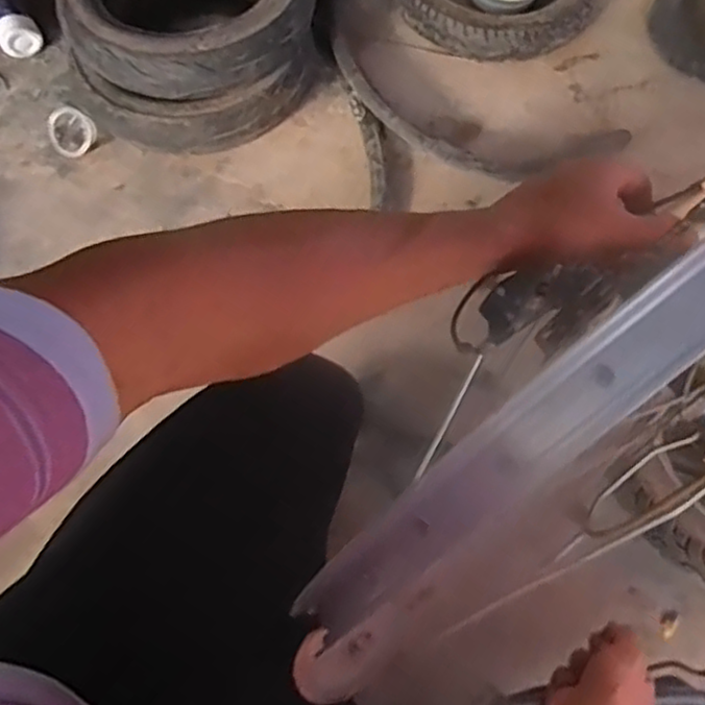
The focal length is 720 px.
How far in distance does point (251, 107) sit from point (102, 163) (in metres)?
0.249

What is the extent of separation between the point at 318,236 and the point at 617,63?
1034 mm

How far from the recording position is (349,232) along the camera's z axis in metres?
0.392

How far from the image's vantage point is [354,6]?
1271 mm

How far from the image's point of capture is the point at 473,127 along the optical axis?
114.6cm

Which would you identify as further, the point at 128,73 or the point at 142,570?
the point at 128,73

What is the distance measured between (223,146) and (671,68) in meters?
0.774

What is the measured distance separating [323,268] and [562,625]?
54.1cm

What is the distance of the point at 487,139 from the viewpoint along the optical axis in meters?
1.140

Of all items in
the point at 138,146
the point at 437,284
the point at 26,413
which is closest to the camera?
the point at 26,413

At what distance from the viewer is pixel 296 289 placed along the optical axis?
363mm

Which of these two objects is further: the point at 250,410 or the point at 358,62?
the point at 358,62

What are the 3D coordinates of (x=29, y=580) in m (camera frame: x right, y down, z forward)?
(-0.242, 0.168, 0.603)

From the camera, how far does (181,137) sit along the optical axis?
3.466 feet

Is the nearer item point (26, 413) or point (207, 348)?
point (26, 413)

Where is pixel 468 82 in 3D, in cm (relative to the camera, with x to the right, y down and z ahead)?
(19.7, -46.0, 116.1)

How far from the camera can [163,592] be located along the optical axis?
2.106 ft

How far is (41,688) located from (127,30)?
32.97 inches

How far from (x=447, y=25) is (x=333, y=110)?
0.244 meters

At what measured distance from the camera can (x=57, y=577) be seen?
23.69 inches

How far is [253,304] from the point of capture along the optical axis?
0.355 m

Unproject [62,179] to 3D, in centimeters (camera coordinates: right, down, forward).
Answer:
(-43.8, -26.9, 112.3)

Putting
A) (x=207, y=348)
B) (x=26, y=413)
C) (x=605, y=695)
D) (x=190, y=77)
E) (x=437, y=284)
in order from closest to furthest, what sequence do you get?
(x=26, y=413), (x=207, y=348), (x=437, y=284), (x=605, y=695), (x=190, y=77)
